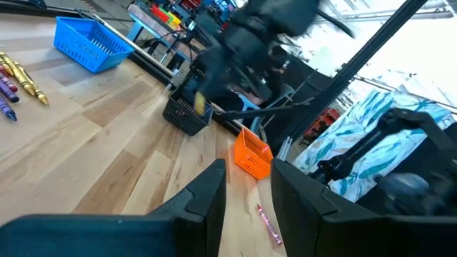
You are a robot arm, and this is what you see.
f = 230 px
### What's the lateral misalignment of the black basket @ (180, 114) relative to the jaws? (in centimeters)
My estimate is 12.7 centimeters to the left.

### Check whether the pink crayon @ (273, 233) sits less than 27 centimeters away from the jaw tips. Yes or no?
no

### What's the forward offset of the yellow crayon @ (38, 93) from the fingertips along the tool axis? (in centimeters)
The yellow crayon @ (38, 93) is 22.6 centimeters ahead.

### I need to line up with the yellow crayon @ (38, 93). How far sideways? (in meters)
0.283 meters to the left, roughly.

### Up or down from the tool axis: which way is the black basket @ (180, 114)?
Shift down.

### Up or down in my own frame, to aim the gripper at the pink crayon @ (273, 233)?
Go down.

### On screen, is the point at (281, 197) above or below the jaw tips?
The point at (281, 197) appears below the jaw tips in the 2D image.

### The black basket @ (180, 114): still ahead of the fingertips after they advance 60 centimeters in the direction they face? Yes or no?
no

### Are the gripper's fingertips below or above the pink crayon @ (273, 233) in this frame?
The gripper's fingertips appear above the pink crayon @ (273, 233) in the frame.

